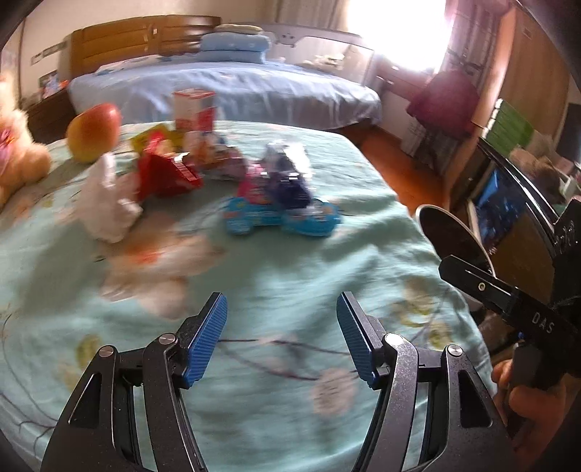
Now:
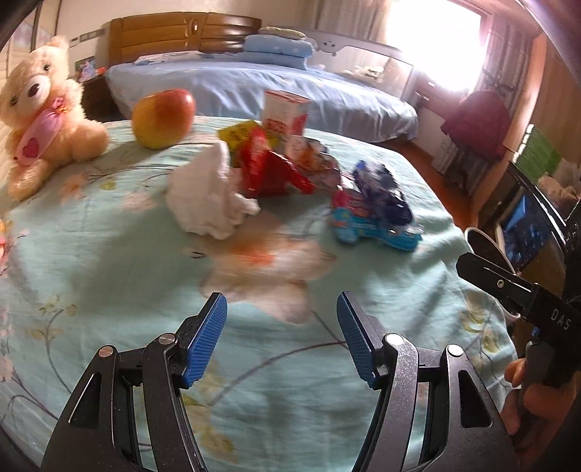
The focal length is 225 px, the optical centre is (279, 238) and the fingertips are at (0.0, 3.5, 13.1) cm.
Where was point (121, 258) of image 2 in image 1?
[49, 267]
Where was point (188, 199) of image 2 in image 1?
[88, 209]
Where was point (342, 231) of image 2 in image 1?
[233, 222]
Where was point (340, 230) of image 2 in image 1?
[231, 221]
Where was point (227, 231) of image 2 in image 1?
[119, 235]
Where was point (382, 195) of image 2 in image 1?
[276, 178]
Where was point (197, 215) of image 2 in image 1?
[95, 223]
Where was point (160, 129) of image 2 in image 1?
[88, 145]
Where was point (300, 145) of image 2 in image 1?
[196, 140]
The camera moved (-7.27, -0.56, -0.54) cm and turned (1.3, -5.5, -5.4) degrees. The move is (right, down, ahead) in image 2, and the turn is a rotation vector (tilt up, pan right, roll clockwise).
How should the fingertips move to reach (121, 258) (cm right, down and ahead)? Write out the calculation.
Match in image 1: (49, 267)
Lens distortion: too large to triangulate
Depth ≈ 14.0 cm
Right of the camera ≈ -12.0 cm
Down from the camera ≈ 1.5 cm
Offset = (right, down, depth) - fingertips = (-12.0, 1.5, 14.0) - (0.0, 3.5, 13.1) = (-12.0, -2.0, 0.9) cm
Between the fingers? no
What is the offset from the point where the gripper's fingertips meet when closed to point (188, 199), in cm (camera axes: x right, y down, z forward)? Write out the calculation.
Match in image 1: (88, 209)
Lens distortion: too large to triangulate
Depth ≈ 15.0 cm
Right of the camera ≈ -6.5 cm
Down from the camera ≈ -2.8 cm
Offset = (right, down, depth) - fingertips = (-6.5, -2.8, 15.0) - (0.0, 3.5, 13.1) = (-6.5, -6.3, 1.9) cm
Between the fingers? no
